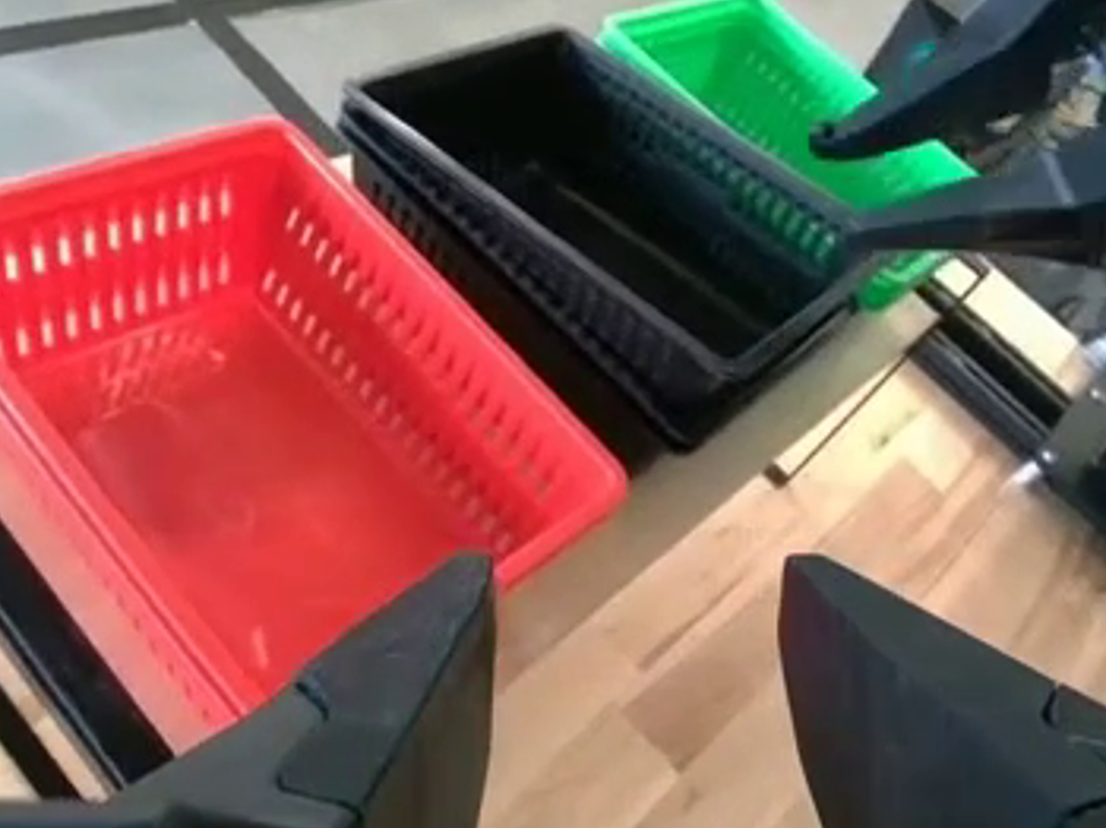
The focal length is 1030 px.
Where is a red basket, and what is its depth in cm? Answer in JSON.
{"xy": [279, 431], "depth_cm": 31.0}
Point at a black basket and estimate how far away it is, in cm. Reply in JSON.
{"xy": [636, 216], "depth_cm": 41.9}
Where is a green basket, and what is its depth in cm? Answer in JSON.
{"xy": [722, 42], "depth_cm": 47.3}
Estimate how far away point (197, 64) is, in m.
2.004
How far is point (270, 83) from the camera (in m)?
2.047
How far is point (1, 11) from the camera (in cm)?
188.9
